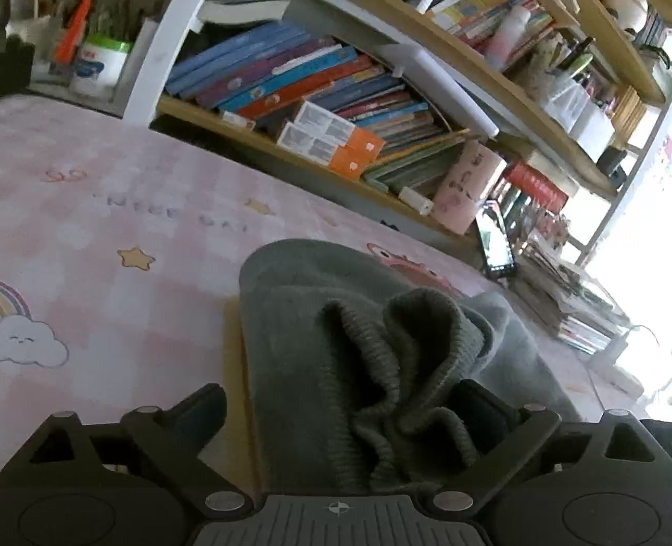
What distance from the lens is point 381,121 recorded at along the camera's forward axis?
2.022 ft

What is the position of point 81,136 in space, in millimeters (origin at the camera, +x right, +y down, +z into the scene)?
(-275, -153, 338)

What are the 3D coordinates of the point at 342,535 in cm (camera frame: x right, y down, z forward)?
(0.1, 4.1, 5.1)

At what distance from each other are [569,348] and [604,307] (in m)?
0.120

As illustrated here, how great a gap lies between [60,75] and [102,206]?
435mm

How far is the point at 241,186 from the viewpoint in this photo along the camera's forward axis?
0.435 m

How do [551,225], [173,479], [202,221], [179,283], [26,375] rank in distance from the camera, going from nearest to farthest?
[173,479] < [26,375] < [179,283] < [202,221] < [551,225]

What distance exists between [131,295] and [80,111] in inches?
15.17

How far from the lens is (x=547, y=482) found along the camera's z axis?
58 mm

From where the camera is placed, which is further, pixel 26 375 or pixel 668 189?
pixel 668 189

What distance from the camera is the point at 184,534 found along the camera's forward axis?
0.048 metres

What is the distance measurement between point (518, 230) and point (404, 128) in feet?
1.104

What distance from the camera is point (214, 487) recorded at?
2.42 inches

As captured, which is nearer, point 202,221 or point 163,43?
point 202,221

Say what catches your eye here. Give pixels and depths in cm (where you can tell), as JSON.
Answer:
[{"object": "crowded bookshelf", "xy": [340, 80], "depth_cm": 57.2}, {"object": "phone", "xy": [496, 241], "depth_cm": 70.8}, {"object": "pink cup", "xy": [470, 184], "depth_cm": 62.8}, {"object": "grey knit garment", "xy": [288, 351]}, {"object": "pink cartoon table cover", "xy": [79, 220], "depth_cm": 21.9}]

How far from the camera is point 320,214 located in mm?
492

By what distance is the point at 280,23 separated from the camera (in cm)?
50.7

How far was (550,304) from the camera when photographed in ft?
1.989
